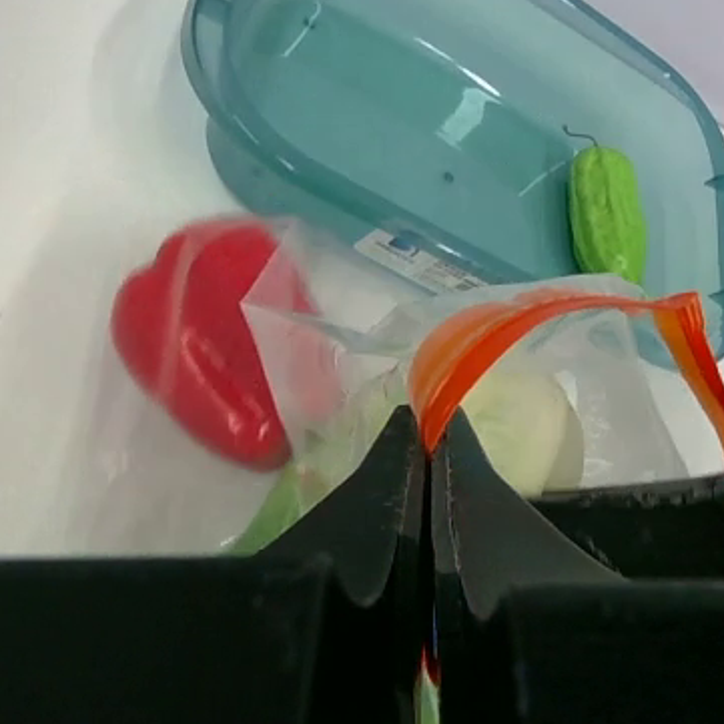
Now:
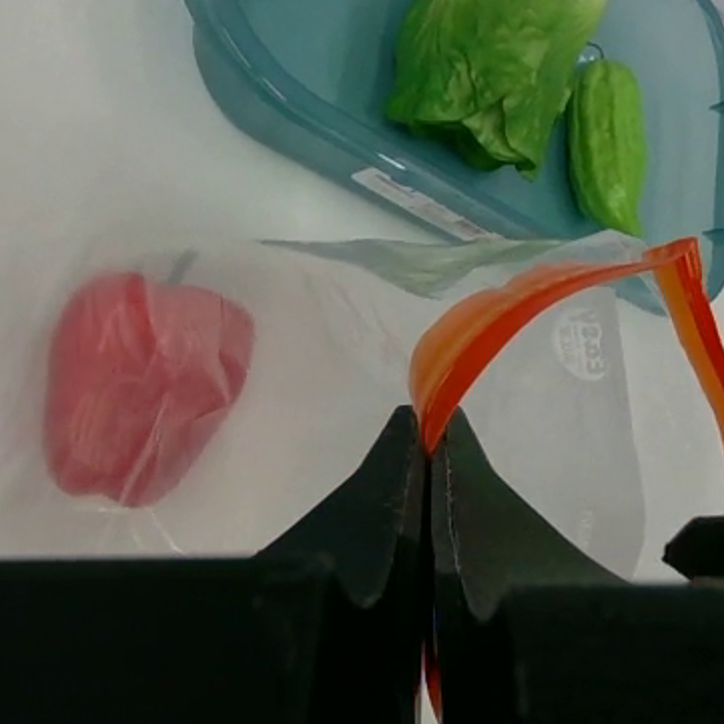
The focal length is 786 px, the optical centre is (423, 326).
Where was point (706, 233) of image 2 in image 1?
[712, 296]
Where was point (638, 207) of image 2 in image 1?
[642, 276]
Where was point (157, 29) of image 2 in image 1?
[174, 125]
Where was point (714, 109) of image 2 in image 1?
[709, 184]
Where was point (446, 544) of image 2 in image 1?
on the gripper
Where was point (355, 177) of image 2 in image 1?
[357, 246]
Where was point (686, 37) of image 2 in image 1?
[674, 125]
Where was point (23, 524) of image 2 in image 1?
hidden
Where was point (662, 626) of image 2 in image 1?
on the gripper
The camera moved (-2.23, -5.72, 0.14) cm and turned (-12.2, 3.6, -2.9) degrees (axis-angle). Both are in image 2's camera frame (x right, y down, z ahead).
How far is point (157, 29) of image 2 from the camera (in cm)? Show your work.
Same point in image 1: (174, 125)
Lens distortion: small
Without the rotation = (174, 125) rotated by (12.2, -3.6, 2.9) degrees = (110, -90)
Shift in y = -90 - 29 = -119 px
Pixels from centre = -90 - 326 = -416 px
Depth = (focal length × move down - pixels from centre × move ahead) / shift = (786 × (-5.72) - (-416) × 0.14) / (-119) = (-4495.92 - (-58.24)) / (-119) = -4437.68 / (-119) = 37.3 cm
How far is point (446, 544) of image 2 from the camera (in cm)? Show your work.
Same point in image 1: it moves with the camera, so can't triangulate
Depth ≈ 8.4 cm
